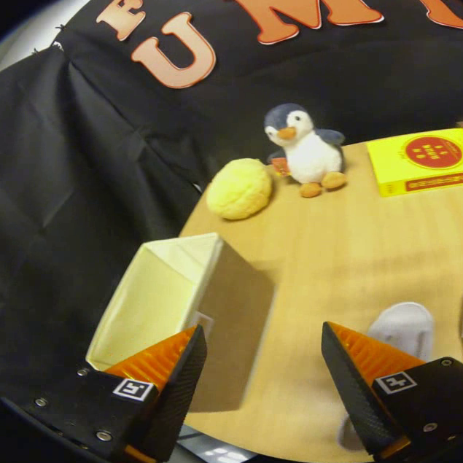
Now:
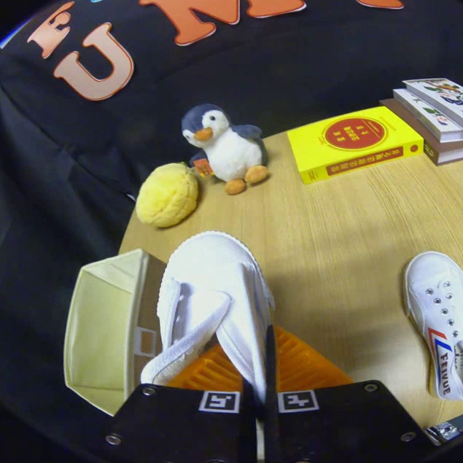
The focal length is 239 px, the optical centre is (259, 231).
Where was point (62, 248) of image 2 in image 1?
[119, 223]
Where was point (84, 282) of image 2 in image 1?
[142, 259]
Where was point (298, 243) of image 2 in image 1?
[370, 252]
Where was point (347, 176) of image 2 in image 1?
[424, 194]
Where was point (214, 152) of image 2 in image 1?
[293, 153]
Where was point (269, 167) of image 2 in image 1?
[346, 175]
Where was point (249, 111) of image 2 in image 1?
[326, 116]
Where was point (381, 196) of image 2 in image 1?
[454, 216]
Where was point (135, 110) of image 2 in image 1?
[215, 102]
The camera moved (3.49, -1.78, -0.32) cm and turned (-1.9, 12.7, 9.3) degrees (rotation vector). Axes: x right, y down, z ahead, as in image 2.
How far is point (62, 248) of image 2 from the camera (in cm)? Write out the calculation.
Match in image 1: (119, 223)
Lens distortion: too large to triangulate
Depth ≈ 74.3 cm
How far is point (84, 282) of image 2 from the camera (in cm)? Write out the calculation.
Match in image 1: (142, 259)
Lens distortion: too large to triangulate
Depth ≈ 33.4 cm
